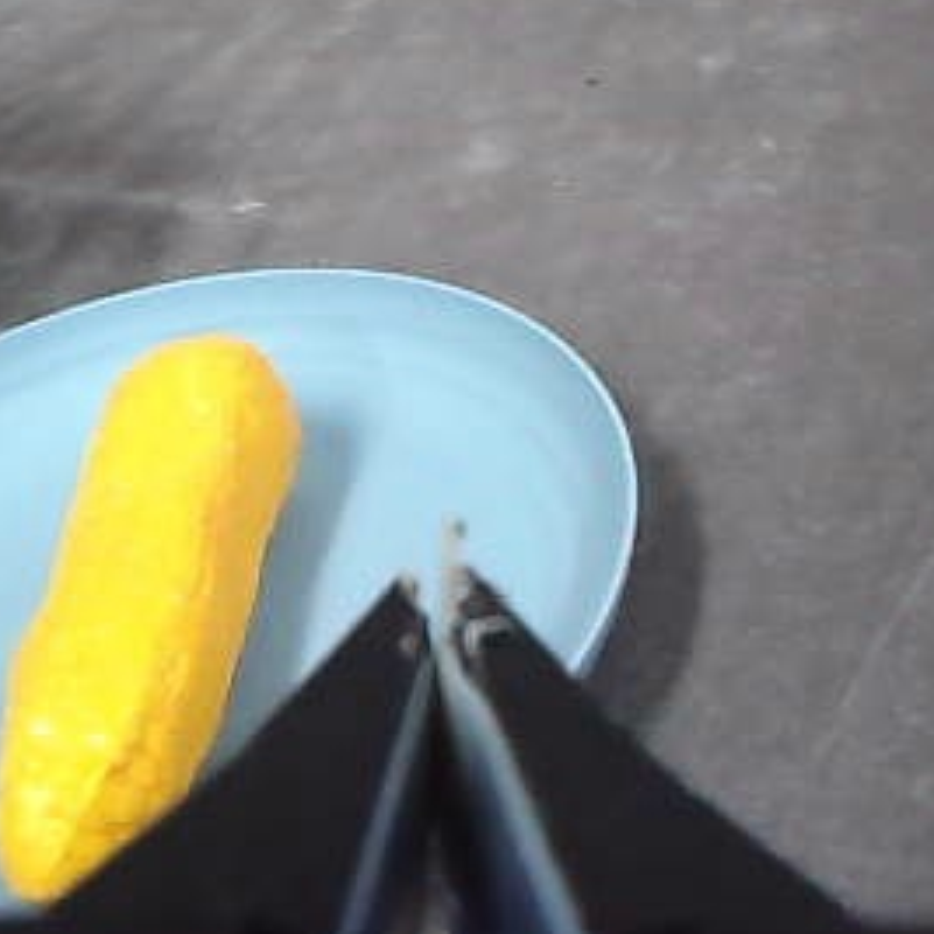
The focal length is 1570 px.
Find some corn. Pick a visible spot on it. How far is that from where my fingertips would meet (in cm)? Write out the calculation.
Where the fingertips would meet: pixel (439, 614), depth: about 13.4 cm
Corn: pixel (127, 648), depth: about 27.2 cm
Ahead = object depth - fingertip depth = 27.2 - 13.4 = 13.8 cm
Right of the fingertips: about -5.4 cm
Down from the fingertips: about 3.3 cm
Total distance = sqrt(ahead^2 + right^2 + down^2) = sqrt(13.8^2 + (-5.4)^2 + 3.3^2) = 15.2 cm
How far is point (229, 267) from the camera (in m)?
0.450
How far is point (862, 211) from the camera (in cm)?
41.1
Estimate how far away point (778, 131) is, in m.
0.456
